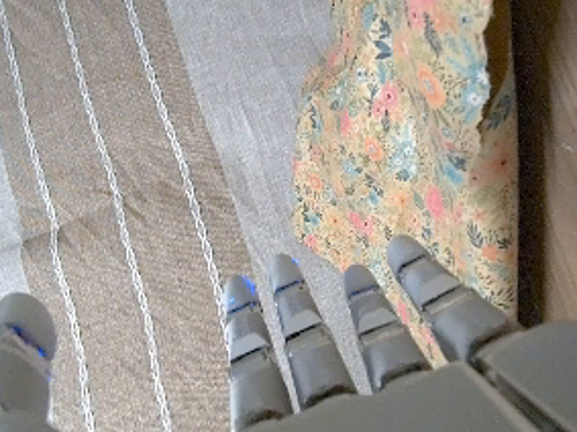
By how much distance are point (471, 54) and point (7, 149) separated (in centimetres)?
75.1

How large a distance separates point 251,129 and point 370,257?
30.1 centimetres

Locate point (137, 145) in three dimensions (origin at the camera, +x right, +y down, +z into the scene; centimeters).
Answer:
(-22.6, -9.3, 68.5)

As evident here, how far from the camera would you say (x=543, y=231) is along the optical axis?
0.832 feet

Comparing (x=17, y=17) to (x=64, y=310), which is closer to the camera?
(x=64, y=310)

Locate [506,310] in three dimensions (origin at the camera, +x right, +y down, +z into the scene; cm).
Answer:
(12.3, 5.1, 25.8)

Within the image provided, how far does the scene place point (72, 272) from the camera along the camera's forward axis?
0.643 metres

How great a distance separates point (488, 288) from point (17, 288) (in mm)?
645

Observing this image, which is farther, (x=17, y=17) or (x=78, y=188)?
(x=17, y=17)

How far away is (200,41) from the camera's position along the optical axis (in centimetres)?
70.5

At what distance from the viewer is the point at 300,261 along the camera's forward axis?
601 millimetres

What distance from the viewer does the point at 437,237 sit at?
0.325 m

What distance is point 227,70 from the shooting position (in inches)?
27.07

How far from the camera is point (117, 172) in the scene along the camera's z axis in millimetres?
679

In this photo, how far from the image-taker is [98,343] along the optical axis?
0.610 m

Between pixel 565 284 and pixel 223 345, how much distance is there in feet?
1.423

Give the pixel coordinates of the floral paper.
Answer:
(412, 88)

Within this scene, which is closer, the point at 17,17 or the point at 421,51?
the point at 421,51

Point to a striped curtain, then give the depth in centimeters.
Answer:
(76, 106), 71.8 centimeters
